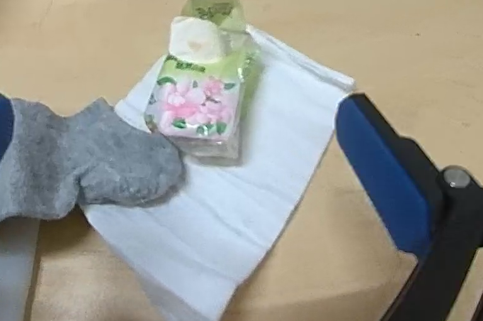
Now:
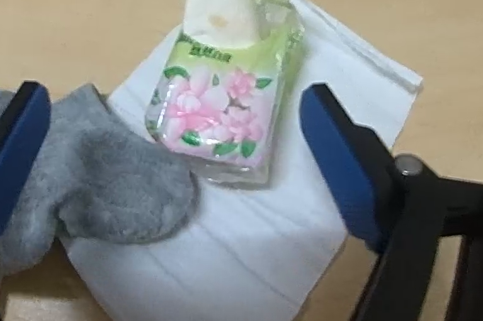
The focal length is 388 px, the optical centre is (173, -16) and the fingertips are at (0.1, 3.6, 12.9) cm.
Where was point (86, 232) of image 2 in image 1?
[101, 194]
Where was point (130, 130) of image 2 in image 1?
[133, 127]
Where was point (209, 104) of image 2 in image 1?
[191, 100]
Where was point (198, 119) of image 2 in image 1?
[184, 109]
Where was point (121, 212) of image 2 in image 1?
[128, 176]
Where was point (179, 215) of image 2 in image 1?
[170, 181]
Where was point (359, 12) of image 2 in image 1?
[304, 38]
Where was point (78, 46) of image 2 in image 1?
[86, 74]
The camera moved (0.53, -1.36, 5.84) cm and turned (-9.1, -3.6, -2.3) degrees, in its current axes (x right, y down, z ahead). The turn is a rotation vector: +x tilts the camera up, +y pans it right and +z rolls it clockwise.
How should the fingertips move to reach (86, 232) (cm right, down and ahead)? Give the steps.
Match in image 1: (101, 194)
Lens distortion: too large to triangulate
Estimated depth ≈ 11.1 cm
Right of the camera ≈ -3.0 cm
Down from the camera ≈ 8.6 cm
Offset = (right, down, depth) − fingertips = (-3.0, 8.6, 11.1) − (0.1, 3.6, 12.9) = (-3.1, 5.0, -1.8) cm
Would the fingertips close on that exact spot? no
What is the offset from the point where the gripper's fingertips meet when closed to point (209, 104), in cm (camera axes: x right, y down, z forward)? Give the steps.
Match in image 1: (191, 100)
Lens distortion: small
With the camera's turn undone = (191, 100) rotated by (9.1, 3.6, 2.3) degrees = (211, 37)
Disparity in y = 37 − 104 = -67 px
Pixels from centre = 37 − (-16) = 53 px
Depth = (focal length × move down − pixels from centre × move ahead) / disparity = (388 × (-1.36) − 53 × 5.84) / (-67) = (-527.68 − 309.52) / (-67) = -837.2 / (-67) = 12.5 cm
Right of the camera = (x − centre x) × depth / focal length = (209 − 173) × 12.5 / 388 = 1.2 cm
Down from the camera = (y − centre y) × depth / focal length = (104 − (-16)) × 12.5 / 388 = 3.9 cm
Offset = (right, down, depth) − fingertips = (1.2, 3.9, 12.5) − (0.1, 3.6, 12.9) = (1.1, 0.3, -0.4) cm
Would the fingertips close on that exact spot? yes
